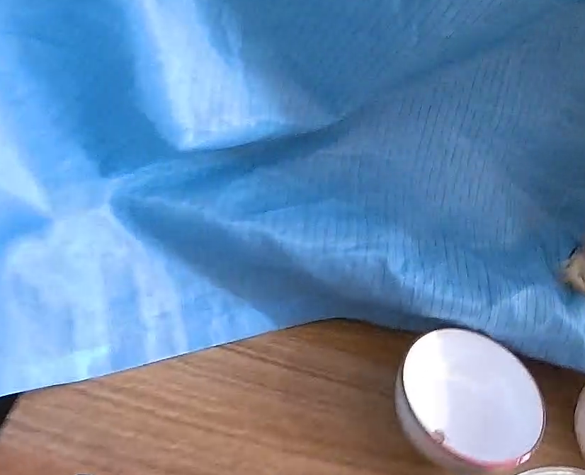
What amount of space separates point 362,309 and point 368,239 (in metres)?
0.040

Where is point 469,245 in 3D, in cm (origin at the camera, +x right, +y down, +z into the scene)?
(10.2, 0.2, 29.6)

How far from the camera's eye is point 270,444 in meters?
0.247

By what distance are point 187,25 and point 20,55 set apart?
71 mm

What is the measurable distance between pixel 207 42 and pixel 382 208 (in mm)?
130

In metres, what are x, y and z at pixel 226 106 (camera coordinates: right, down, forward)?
(-0.030, -0.062, 0.243)

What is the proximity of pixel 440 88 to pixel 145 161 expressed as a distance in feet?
0.518

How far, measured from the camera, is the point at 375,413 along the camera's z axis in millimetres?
277

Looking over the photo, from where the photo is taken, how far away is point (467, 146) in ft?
0.963

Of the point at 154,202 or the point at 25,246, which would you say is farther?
the point at 154,202

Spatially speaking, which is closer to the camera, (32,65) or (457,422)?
(32,65)

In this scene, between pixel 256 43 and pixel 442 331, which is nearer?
pixel 256 43

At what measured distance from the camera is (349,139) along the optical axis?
0.946 feet

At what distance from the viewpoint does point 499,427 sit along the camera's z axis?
258 millimetres

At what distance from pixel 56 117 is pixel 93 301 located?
0.101 m

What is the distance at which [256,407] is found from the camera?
0.860 ft

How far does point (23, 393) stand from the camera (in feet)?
0.764

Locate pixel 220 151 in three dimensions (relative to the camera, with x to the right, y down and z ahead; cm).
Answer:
(-3.5, -4.3, 25.9)

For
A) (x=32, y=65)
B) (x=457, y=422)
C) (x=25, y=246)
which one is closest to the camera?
(x=32, y=65)

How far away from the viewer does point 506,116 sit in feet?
0.943

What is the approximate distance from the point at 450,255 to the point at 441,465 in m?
0.113

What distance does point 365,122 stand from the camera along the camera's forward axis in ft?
0.933

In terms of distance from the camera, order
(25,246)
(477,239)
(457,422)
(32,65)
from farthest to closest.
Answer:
(477,239) > (457,422) > (25,246) > (32,65)
